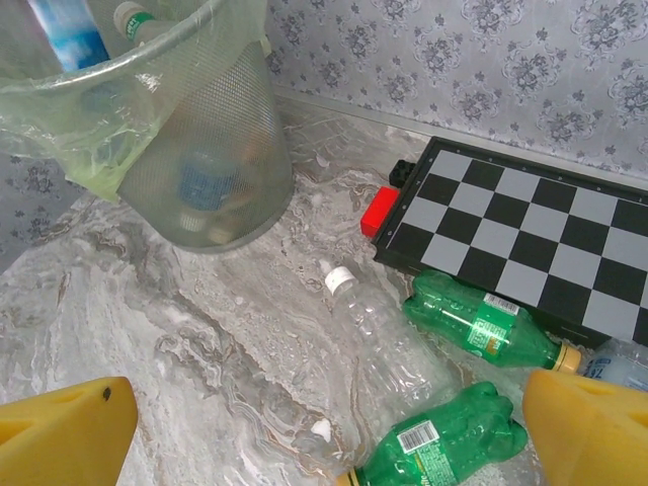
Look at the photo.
Measured along the approach axis, the fingertips are short of the thin liner by 0.260 m.
Distance from the claw tips to the checkerboard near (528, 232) is estimated at 0.394 m.
With the gripper as reference, the thin liner sits to the left.
